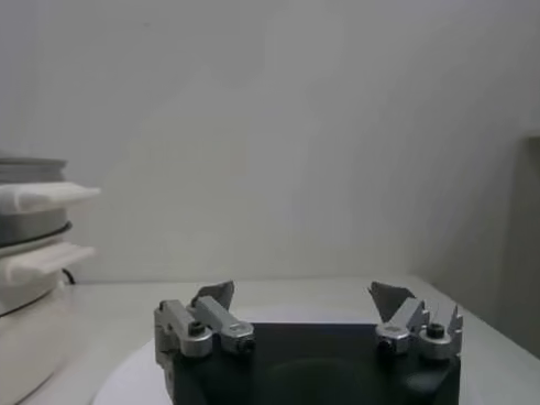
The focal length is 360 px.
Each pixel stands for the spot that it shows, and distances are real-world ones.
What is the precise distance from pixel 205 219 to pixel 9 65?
0.425 m

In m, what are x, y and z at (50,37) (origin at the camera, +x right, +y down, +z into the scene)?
(-0.378, -0.283, 0.634)

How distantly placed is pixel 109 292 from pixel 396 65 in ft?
2.147

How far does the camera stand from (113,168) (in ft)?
2.157

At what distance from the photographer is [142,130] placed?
2.139 ft

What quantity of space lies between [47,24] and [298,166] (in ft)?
1.629

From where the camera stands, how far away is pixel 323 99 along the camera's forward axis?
0.656 metres

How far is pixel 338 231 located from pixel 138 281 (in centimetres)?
38.8

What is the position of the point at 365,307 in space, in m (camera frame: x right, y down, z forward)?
(0.148, 0.162, 0.546)

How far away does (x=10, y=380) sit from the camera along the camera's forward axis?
12.52 inches

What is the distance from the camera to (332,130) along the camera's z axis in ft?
2.177

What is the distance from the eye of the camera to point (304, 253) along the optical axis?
0.690 metres

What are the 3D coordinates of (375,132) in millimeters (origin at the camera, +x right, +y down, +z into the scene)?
(199, -131, 668)

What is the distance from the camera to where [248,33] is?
637 millimetres

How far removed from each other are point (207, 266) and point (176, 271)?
0.058 m

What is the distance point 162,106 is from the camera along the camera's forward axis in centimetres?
64.8

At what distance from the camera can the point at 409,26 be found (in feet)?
2.113

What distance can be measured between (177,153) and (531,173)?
69.0 centimetres
